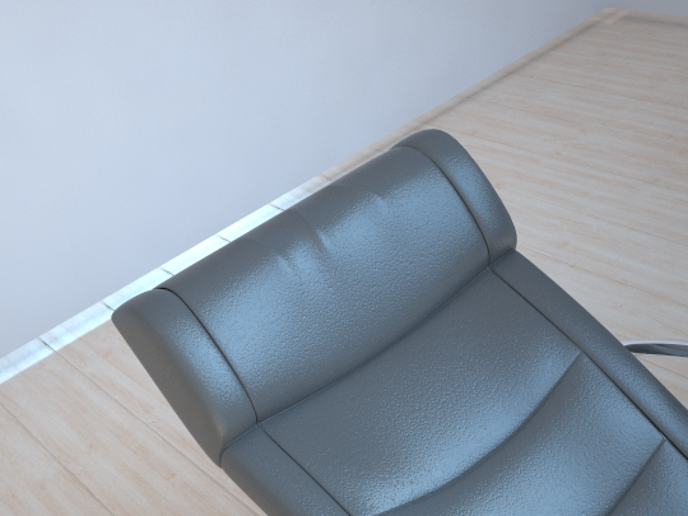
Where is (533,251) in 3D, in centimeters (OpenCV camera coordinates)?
(58, -2, 355)

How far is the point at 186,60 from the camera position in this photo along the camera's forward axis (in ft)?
12.4

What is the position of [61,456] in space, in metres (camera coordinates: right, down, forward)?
(-0.80, 0.56, 3.19)

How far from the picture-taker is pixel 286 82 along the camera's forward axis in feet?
13.3

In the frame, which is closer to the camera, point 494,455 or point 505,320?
point 494,455

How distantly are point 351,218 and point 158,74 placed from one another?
1.86 metres

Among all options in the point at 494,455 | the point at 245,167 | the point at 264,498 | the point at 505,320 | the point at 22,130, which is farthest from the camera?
the point at 245,167

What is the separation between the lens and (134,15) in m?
3.60

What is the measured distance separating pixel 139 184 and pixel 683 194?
1.77 m

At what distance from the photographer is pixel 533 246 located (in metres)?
3.58

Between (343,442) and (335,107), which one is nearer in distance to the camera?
(343,442)

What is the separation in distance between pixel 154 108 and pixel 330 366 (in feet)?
6.51

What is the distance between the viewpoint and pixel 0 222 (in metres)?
3.51

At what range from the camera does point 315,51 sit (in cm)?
410

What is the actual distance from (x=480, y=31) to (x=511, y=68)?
0.83 ft

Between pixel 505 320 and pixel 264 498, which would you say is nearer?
pixel 264 498

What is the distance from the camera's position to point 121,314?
6.31 feet

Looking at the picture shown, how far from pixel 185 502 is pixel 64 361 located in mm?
912

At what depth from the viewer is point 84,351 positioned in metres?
3.65

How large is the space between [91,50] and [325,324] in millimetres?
1898

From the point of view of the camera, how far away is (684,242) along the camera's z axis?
341cm

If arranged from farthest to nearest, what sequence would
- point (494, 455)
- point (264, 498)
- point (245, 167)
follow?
point (245, 167) > point (494, 455) > point (264, 498)

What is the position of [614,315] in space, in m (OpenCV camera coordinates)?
(0.74, 0.16, 3.19)
